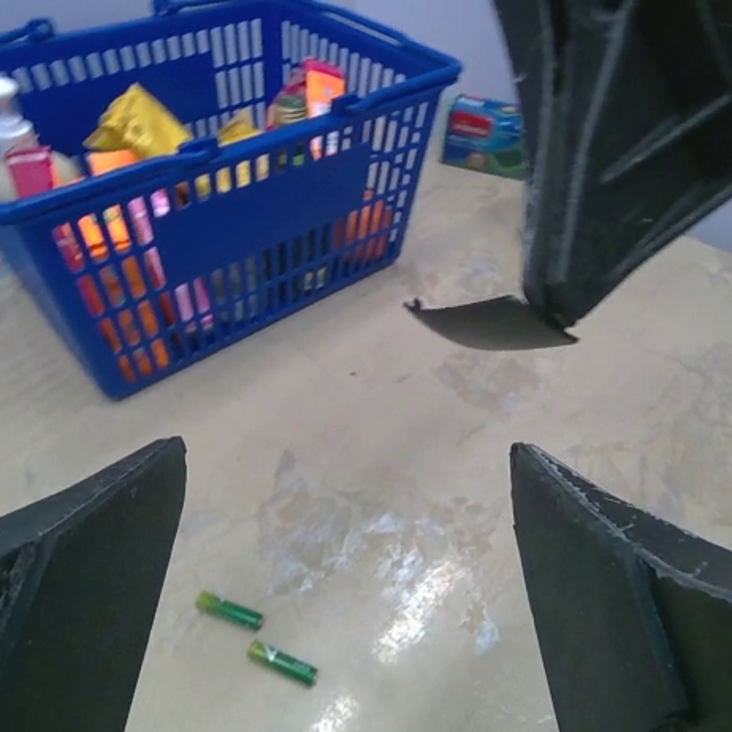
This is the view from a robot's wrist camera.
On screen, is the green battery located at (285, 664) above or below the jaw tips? below
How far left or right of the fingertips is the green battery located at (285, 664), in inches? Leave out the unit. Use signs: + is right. -1.9
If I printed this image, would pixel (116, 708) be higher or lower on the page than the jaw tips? lower
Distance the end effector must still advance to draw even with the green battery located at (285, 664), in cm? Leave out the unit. 2.6
